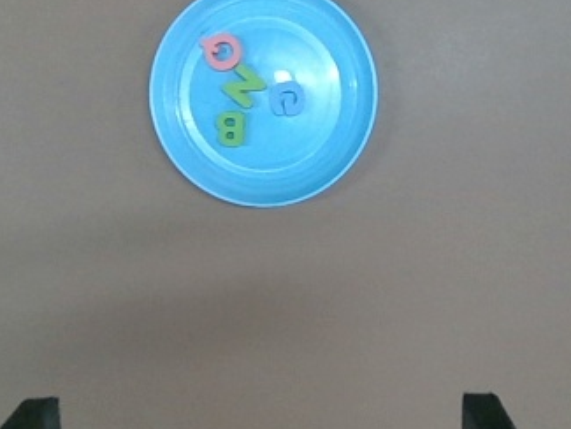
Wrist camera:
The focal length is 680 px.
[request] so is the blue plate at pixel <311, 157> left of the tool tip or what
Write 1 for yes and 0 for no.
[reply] 0
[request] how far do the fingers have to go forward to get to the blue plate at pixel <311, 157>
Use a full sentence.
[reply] The forward distance from the fingertips along the gripper's pointing direction to the blue plate at pixel <311, 157> is 44.5 cm.
